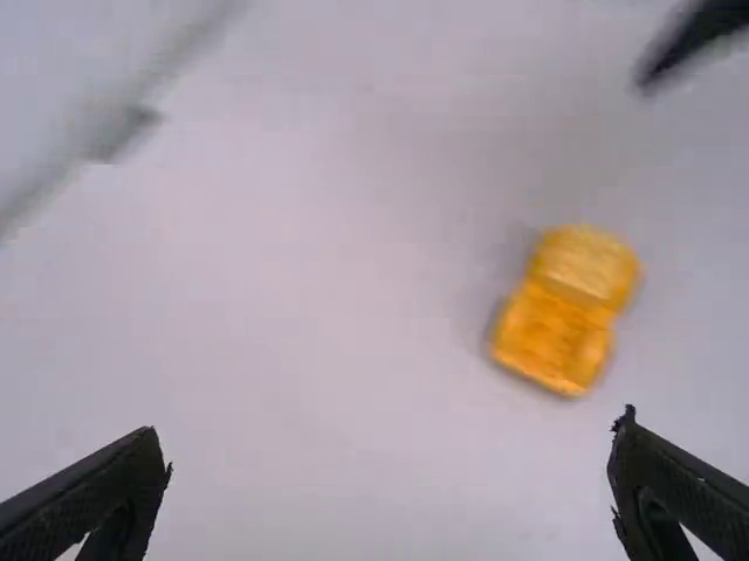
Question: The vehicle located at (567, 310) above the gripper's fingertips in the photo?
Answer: yes

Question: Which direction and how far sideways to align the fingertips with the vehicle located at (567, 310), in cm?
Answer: right: 10.0

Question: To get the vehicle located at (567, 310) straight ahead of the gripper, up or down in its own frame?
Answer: down

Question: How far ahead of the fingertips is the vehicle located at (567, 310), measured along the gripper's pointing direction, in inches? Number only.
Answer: 5.9

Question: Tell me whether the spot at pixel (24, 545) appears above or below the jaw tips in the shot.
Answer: below

